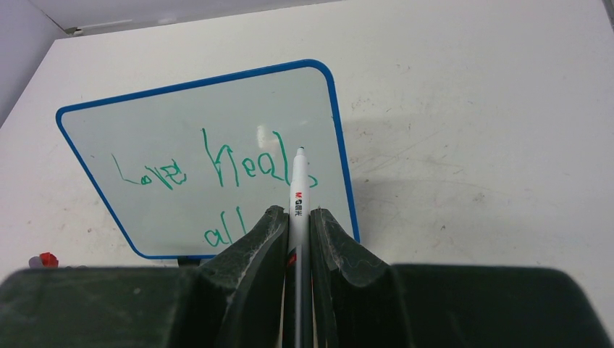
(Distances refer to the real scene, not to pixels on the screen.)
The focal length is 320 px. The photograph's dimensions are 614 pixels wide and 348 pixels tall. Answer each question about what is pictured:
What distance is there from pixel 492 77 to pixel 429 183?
184mm

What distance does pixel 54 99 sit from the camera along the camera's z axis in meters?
0.67

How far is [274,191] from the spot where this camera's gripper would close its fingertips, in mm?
176

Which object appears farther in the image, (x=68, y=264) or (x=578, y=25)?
(x=68, y=264)

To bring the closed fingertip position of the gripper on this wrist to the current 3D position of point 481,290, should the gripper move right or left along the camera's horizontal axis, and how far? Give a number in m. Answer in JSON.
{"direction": "right", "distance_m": 0.020}

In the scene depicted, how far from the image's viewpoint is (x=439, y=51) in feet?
1.54

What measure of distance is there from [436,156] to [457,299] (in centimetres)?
40.0

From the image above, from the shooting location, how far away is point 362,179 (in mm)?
410

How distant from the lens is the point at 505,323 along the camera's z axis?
0.095 feet

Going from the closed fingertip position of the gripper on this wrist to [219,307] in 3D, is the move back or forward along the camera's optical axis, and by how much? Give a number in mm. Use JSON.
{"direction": "back", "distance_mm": 107}

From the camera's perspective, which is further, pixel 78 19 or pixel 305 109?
pixel 78 19

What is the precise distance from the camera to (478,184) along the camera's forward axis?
370 millimetres

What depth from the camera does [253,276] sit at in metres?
0.07

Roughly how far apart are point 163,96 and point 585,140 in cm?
46.4

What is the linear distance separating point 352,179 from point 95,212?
415mm

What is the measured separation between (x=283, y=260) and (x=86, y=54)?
842 millimetres

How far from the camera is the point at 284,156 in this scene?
0.986 feet

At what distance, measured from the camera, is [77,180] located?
0.55 meters

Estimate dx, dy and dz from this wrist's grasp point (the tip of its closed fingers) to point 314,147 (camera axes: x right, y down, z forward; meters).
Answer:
(0.012, -0.042, 0.140)

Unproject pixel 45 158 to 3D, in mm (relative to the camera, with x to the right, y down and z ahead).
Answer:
(-496, -29, 595)

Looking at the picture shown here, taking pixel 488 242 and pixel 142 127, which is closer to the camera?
pixel 142 127

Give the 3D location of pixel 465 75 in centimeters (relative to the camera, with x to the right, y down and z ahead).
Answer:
(22.6, -13.9, 44.0)

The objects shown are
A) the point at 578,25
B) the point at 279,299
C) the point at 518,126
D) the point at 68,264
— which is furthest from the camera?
the point at 68,264

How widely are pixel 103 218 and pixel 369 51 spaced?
0.50m

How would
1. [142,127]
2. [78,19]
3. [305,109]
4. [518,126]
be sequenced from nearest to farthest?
1. [305,109]
2. [142,127]
3. [518,126]
4. [78,19]

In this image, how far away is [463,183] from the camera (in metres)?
0.38

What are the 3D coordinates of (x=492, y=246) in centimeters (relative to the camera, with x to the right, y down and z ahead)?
(20.3, 7.9, 33.7)
